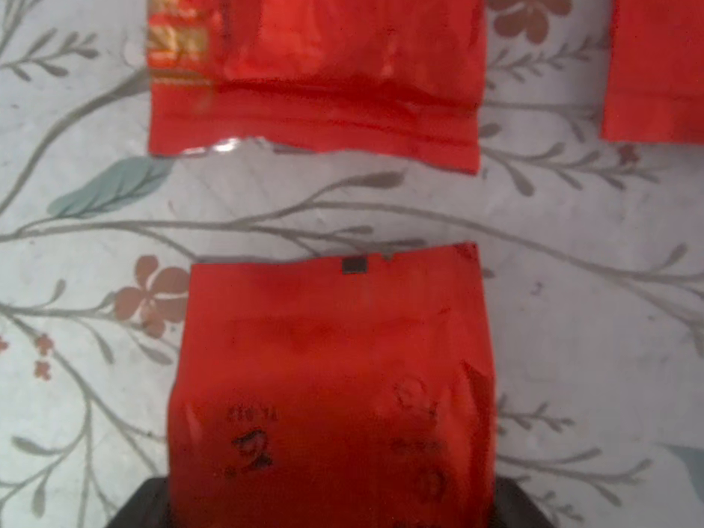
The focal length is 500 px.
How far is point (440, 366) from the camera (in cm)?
8.0
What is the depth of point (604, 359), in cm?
9.5
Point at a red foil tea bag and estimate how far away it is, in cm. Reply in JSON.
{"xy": [330, 406], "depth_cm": 7.9}
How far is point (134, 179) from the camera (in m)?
0.099
